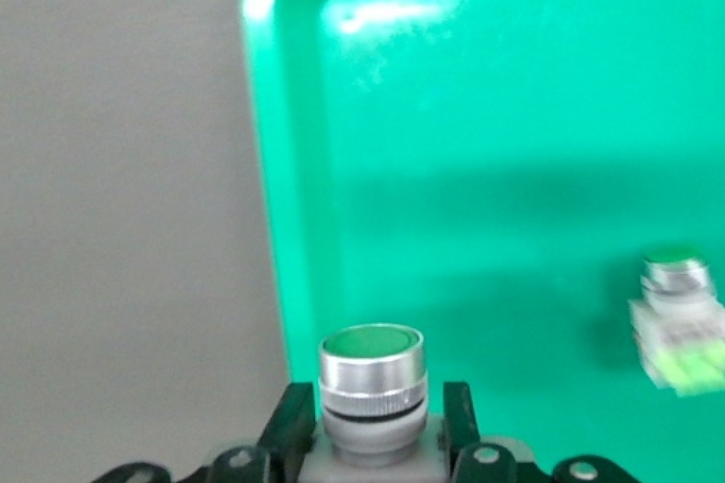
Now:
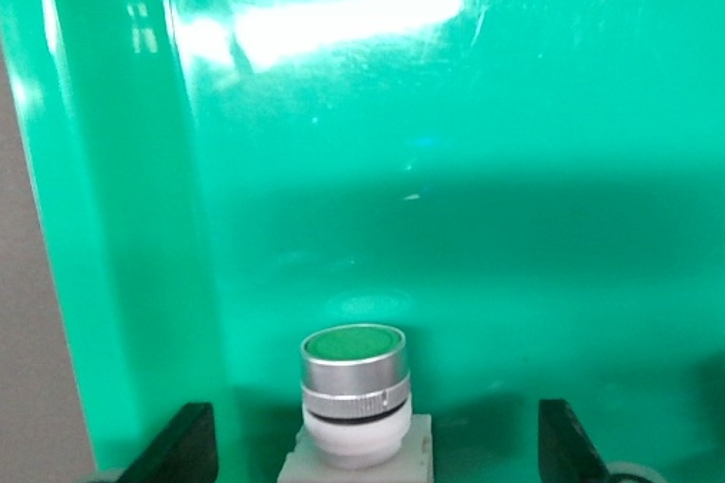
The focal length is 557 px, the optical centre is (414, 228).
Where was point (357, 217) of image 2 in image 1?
[418, 174]
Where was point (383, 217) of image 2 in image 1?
[432, 174]
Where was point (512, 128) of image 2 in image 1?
[505, 128]
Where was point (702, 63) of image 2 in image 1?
[609, 96]
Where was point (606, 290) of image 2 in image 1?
[554, 218]
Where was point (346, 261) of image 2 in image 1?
[410, 198]
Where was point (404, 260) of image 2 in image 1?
[443, 199]
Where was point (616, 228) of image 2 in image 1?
[561, 184]
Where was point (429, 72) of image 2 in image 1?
[461, 96]
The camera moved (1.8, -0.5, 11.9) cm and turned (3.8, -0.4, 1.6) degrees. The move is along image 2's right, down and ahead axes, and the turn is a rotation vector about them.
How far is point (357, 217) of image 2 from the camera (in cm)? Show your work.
Match in image 1: (418, 174)
Lens distortion: small
Without the rotation = (418, 174) rotated by (-3.8, 0.4, -1.6) degrees = (421, 211)
Parallax in x = 421 - 357 = 64 px
Pixels from centre = 421 - 414 = 7 px
Depth = (focal length * move right - pixels from centre * move ahead) / parallax = (557 * 1.8 - 7 * 11.9) / 64 = (1002.6 - 83.3) / 64 = 919.3 / 64 = 14.4 cm
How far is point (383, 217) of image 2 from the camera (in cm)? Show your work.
Match in image 1: (432, 174)
Lens distortion: small
Without the rotation = (432, 174) rotated by (-3.8, 0.4, -1.6) degrees = (435, 211)
Parallax in x = 435 - 383 = 52 px
Pixels from centre = 435 - 414 = 21 px
Depth = (focal length * move right - pixels from centre * move ahead) / parallax = (557 * 1.8 - 21 * 11.9) / 52 = (1002.6 - 249.9) / 52 = 752.7 / 52 = 14.5 cm
